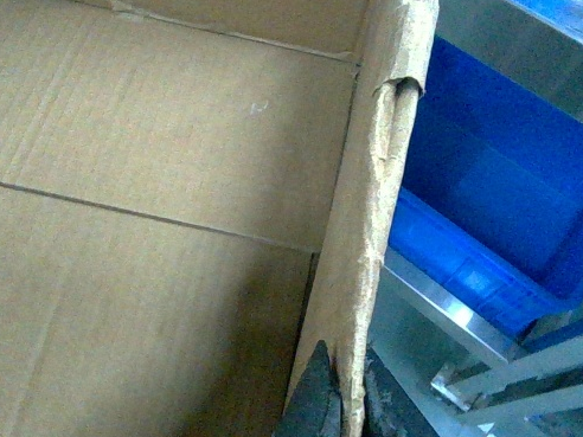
Compute the depth of point (437,302) in camera coordinates. Report lengths in cm. Reply in plain English.
Close to 73.6 cm.

Give the depth of point (39,2) relative to the camera. Report lengths in cm. Reply in plain English.
About 33.2 cm.

Length of the straight line joining point (263,147) and point (228,191) in cm? Reply in plain English.
~3.7 cm

Point (39,2) is how far from point (281,430) in cm? Reply in plain English.
roughly 35.9 cm

